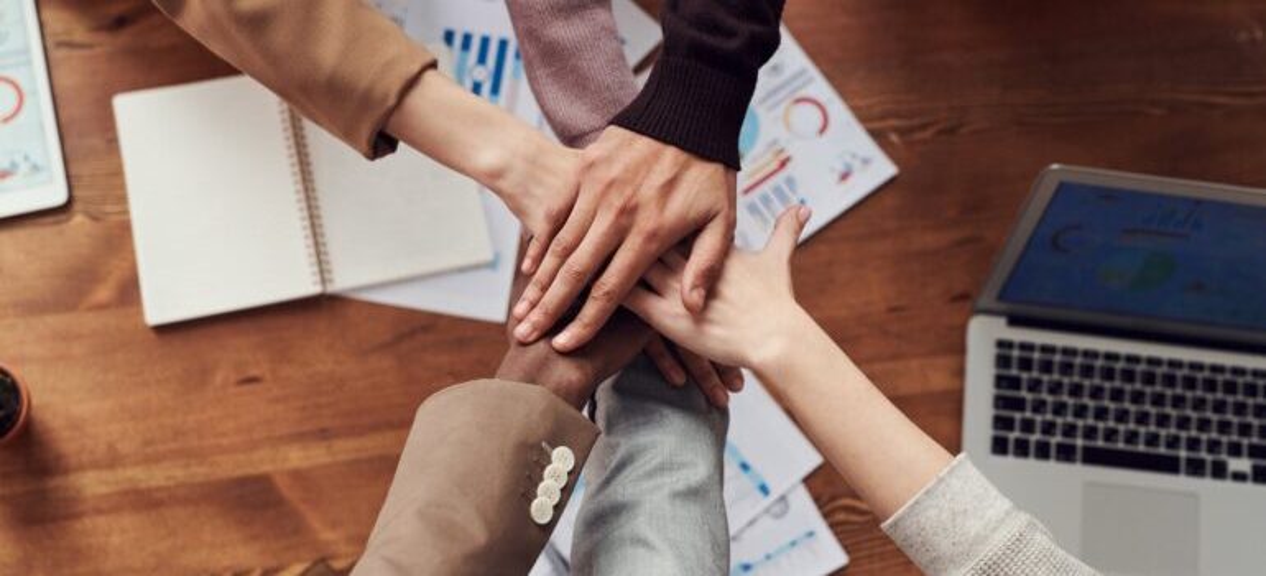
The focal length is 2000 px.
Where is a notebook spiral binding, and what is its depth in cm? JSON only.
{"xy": [306, 196], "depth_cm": 157.6}
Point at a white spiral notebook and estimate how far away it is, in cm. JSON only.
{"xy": [275, 204], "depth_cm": 157.2}
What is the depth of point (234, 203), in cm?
156.9
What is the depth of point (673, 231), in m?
1.450
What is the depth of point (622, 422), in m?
1.435
